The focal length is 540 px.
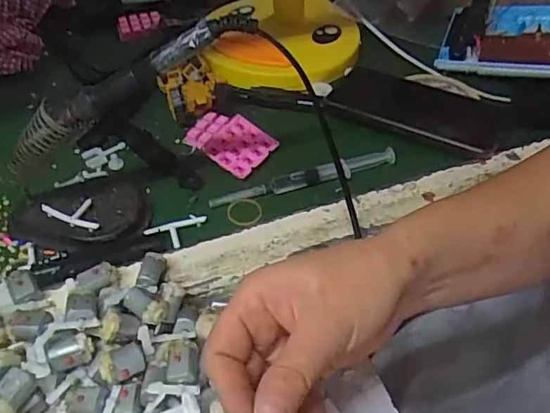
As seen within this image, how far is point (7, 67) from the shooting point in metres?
0.612

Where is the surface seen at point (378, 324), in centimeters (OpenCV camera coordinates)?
(5.0, 5.8, 26.3)

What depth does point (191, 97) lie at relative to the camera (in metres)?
0.547

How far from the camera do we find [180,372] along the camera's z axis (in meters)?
0.335

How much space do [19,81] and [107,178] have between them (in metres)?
0.219

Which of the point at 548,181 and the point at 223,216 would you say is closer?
the point at 548,181

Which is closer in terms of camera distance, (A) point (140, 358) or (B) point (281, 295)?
(B) point (281, 295)

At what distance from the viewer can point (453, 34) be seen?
641mm

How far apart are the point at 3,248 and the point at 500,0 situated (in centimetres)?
60.0

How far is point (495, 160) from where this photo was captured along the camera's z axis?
1.613 ft

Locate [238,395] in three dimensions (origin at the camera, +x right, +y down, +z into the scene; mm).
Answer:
(-18, 91, 257)

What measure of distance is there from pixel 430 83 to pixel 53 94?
0.420 m

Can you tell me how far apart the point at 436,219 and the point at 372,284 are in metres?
0.070

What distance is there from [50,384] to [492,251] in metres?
0.292

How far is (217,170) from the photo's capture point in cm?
49.5

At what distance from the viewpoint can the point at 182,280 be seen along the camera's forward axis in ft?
1.321

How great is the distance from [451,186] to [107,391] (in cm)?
32.0

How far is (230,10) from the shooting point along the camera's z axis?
72.5cm

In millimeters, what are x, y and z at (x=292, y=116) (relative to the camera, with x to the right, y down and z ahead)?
(18, -96, 570)

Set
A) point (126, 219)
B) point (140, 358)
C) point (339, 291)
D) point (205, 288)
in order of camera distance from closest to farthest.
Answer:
point (339, 291) < point (140, 358) < point (205, 288) < point (126, 219)

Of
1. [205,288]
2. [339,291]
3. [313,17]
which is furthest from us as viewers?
[313,17]

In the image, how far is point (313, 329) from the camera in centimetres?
25.9
